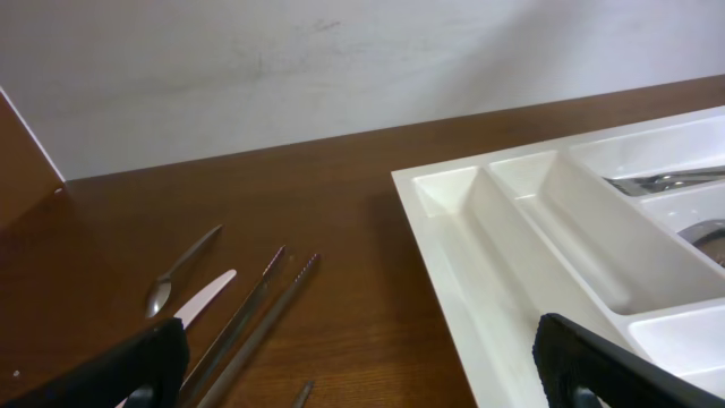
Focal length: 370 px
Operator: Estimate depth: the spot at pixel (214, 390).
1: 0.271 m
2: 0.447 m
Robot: 1
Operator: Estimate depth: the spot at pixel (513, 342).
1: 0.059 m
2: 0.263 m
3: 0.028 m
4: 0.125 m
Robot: 2
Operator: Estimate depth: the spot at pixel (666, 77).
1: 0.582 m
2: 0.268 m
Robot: 1
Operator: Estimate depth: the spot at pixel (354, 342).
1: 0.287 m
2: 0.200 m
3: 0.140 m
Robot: 1
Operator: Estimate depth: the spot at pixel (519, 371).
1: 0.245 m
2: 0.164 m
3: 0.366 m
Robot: 1
